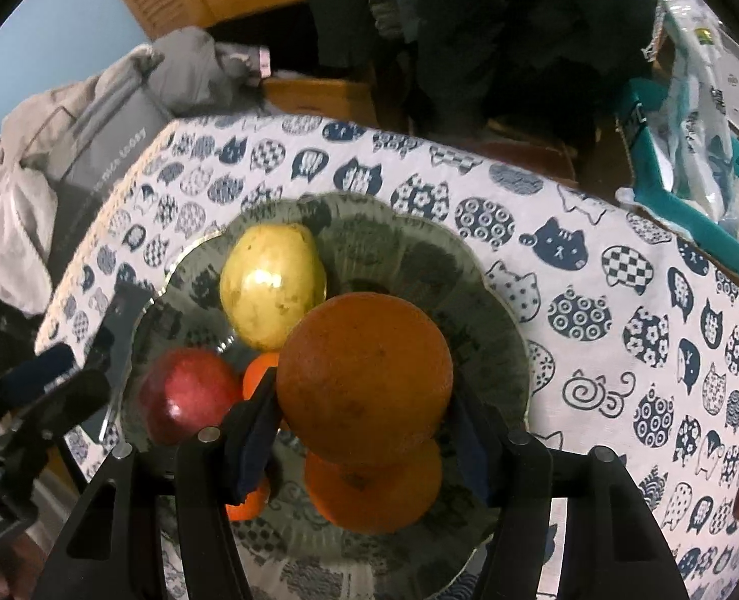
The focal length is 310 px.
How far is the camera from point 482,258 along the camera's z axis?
190 mm

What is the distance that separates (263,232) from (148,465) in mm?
132

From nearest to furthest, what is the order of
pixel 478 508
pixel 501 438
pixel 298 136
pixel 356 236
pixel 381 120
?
pixel 501 438
pixel 478 508
pixel 356 236
pixel 298 136
pixel 381 120

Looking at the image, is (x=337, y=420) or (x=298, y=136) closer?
(x=337, y=420)

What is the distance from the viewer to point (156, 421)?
13.0 cm

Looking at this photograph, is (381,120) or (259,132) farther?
(381,120)

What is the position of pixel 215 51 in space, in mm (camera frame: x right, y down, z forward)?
(-323, -528, 442)

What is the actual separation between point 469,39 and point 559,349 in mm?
339

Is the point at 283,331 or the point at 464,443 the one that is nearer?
the point at 464,443

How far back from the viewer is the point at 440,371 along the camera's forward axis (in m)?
0.094

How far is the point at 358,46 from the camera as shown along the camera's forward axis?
344mm

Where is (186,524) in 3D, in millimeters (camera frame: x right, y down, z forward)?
(-37, 47, 43)

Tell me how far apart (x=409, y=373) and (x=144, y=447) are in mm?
192

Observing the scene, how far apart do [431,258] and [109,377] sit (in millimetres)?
296

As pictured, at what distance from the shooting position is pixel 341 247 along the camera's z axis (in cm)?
21.6

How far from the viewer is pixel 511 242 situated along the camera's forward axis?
0.186 m

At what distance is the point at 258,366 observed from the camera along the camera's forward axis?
15.8 centimetres

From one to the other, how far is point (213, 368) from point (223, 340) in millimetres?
71

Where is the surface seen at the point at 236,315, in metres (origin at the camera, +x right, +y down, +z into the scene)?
(-0.074, 0.009, 0.163)

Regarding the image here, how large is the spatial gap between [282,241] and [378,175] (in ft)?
0.330

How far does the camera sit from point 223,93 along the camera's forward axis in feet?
1.679

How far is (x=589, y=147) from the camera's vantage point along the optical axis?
0.387 metres

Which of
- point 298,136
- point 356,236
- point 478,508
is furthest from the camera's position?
point 298,136
